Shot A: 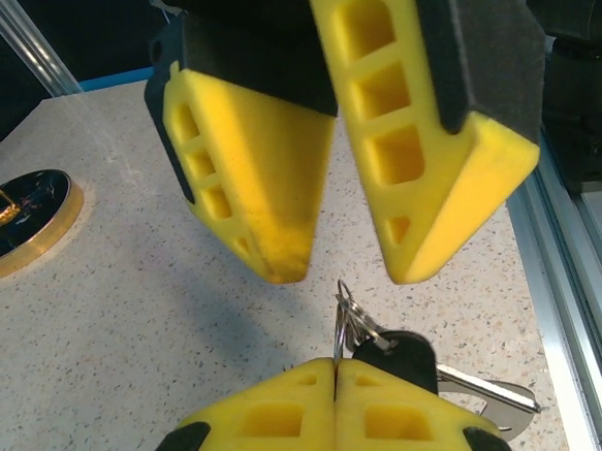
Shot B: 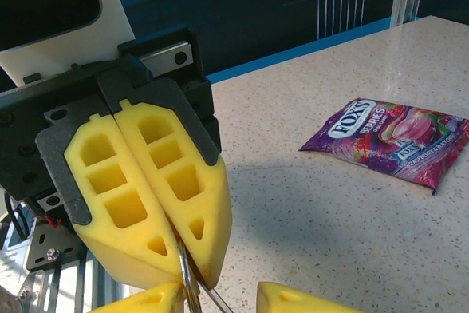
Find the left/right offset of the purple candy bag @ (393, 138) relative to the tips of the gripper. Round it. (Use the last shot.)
21 centimetres right
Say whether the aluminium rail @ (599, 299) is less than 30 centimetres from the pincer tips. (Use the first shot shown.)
yep
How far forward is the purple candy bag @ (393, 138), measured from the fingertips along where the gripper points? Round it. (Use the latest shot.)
about 28 centimetres
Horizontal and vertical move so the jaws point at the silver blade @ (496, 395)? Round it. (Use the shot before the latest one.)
5 centimetres right, 3 centimetres down
